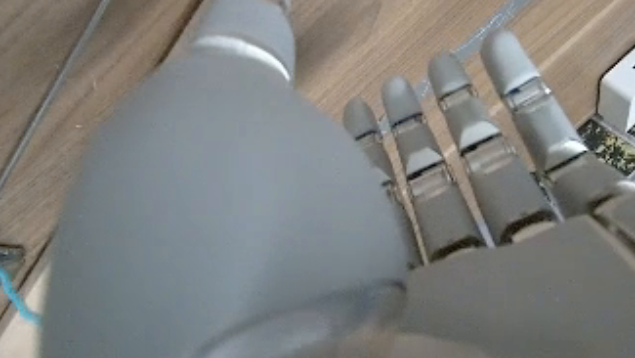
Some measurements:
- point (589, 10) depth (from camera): 14.9 inches
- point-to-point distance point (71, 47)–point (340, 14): 5.5 inches
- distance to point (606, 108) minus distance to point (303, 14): 9.4 inches
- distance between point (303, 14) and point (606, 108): 17.4 inches
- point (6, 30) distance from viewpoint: 8.0 inches
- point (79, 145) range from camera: 9.8 inches
